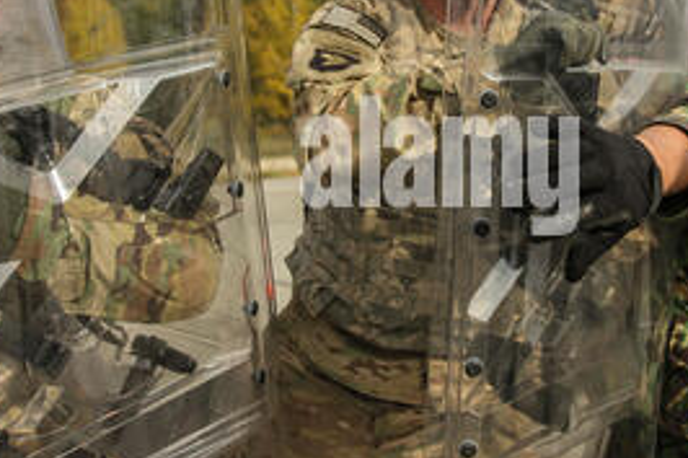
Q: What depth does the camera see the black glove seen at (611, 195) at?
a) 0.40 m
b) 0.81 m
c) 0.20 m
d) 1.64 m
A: d)
